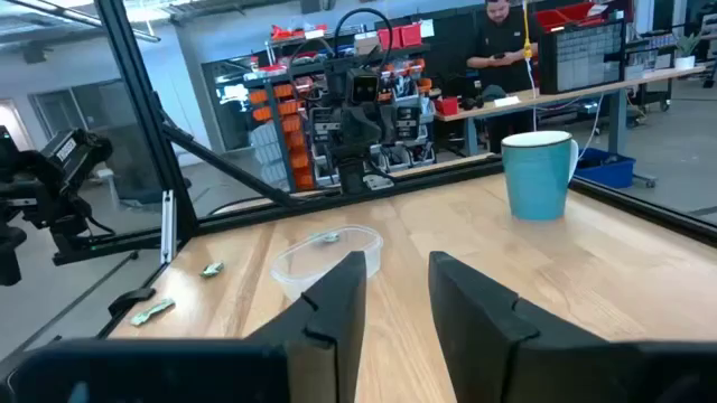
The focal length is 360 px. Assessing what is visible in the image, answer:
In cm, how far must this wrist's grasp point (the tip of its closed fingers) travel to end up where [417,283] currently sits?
34.5

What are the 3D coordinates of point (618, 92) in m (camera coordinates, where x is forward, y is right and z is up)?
(2.579, 1.861, 0.795)

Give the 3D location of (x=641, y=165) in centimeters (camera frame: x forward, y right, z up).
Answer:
(268.8, 210.8, 28.3)

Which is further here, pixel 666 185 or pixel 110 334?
pixel 666 185

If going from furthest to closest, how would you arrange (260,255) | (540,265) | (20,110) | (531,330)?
(20,110)
(260,255)
(540,265)
(531,330)

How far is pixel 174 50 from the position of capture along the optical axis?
4.34 meters

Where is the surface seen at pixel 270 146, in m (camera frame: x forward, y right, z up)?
(2.677, -0.662, 0.420)

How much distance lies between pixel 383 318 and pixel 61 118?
5.07 meters

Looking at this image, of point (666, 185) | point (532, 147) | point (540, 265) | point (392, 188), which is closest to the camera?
point (540, 265)

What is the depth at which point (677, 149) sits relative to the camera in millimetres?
2847

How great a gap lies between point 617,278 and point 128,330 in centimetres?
57.5

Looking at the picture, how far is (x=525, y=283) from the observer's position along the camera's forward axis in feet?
1.31

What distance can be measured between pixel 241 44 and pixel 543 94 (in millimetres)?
3568

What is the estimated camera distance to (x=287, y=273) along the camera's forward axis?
1.716 feet

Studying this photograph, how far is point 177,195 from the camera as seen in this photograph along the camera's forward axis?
71.4cm

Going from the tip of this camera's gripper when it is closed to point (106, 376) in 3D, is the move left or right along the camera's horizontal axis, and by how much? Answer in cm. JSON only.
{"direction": "left", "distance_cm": 3.6}

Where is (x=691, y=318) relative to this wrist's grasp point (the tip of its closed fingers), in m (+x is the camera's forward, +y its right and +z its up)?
(0.203, 0.278, -0.082)

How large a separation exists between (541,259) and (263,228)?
496 mm

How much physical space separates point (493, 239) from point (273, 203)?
0.47 meters

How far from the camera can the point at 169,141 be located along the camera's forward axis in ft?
2.26

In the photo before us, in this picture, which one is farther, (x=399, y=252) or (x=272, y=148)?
(x=272, y=148)

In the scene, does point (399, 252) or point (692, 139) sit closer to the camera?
point (399, 252)

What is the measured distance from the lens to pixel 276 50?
3390 millimetres

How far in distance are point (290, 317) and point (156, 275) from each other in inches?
24.76

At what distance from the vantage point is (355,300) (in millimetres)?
77

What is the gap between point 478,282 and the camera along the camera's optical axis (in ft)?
0.27

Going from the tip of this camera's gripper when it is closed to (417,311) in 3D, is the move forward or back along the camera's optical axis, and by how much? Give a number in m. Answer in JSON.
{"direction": "forward", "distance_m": 0.280}
